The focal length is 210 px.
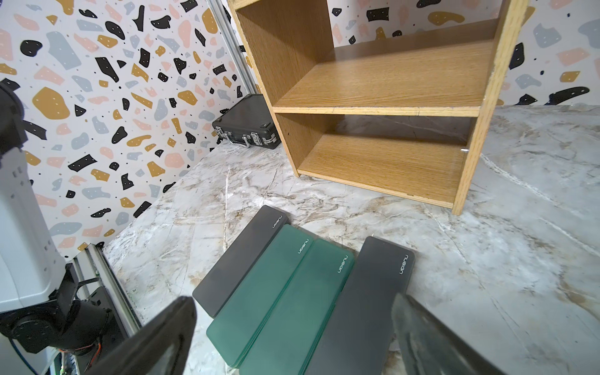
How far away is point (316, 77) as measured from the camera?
42.2 cm

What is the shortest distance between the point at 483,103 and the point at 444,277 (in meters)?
0.20

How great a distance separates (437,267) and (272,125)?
48.1 cm

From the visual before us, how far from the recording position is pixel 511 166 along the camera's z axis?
0.35 m

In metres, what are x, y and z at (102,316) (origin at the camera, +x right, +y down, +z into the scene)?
(-0.350, 0.220, 0.381)

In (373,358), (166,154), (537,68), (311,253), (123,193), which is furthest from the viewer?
(166,154)

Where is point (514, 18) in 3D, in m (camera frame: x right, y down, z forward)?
(0.175, -0.125, 0.168)

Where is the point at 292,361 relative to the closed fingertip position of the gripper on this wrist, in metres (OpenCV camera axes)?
(-0.005, 0.142, 0.154)

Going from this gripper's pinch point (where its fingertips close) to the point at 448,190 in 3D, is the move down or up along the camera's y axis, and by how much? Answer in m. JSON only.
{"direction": "up", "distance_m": 0.044}

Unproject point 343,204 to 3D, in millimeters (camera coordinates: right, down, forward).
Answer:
(95, 33, 413)

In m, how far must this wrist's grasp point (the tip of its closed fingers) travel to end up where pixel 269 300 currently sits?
0.24

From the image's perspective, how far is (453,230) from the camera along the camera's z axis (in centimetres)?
31.5

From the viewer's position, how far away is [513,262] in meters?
0.27

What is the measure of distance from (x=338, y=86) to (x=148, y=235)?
0.56m

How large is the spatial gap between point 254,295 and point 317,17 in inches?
20.36

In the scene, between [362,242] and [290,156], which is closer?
[362,242]

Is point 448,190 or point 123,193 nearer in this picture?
point 448,190

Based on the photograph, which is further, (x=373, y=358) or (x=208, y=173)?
(x=208, y=173)

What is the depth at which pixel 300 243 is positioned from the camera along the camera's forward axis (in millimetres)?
352

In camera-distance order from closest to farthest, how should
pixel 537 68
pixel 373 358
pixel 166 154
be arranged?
pixel 373 358 → pixel 537 68 → pixel 166 154

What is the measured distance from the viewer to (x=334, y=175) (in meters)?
0.44

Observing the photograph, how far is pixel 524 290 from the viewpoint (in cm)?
24.5

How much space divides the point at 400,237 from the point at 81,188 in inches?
30.83

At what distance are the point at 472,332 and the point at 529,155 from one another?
307mm

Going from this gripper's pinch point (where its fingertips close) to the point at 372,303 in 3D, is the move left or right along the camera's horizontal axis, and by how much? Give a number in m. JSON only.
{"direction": "right", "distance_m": 0.095}

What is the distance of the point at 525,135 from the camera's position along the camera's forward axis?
1.260 ft

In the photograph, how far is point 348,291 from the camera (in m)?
0.28
